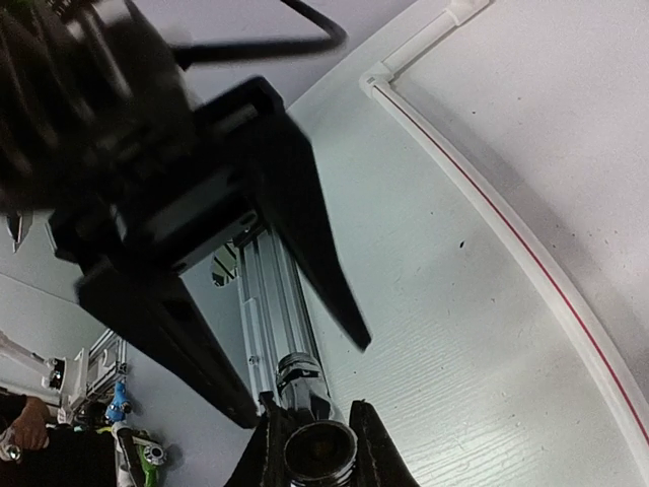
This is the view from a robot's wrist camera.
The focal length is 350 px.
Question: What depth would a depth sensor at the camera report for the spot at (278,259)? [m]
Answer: 0.456 meters

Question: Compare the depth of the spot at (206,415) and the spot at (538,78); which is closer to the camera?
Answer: the spot at (538,78)

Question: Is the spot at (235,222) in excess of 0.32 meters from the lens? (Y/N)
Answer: N

